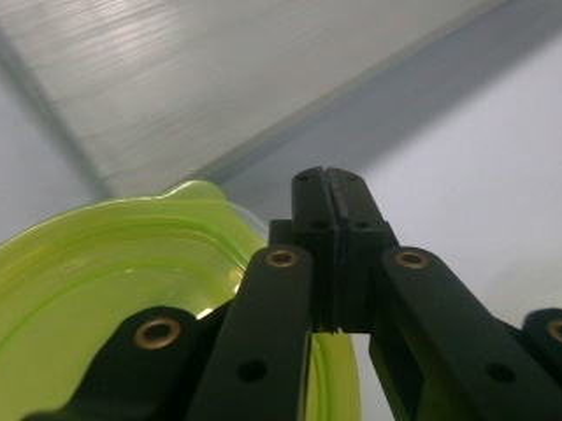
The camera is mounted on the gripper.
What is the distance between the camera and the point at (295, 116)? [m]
Depth: 0.184 m.

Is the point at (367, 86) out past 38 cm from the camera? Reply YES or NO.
NO

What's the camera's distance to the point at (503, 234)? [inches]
6.9 in from the camera.

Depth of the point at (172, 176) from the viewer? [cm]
Maybe 16.3 cm.

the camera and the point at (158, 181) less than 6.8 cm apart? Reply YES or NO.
NO

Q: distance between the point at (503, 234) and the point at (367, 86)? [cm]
About 10.5 cm.

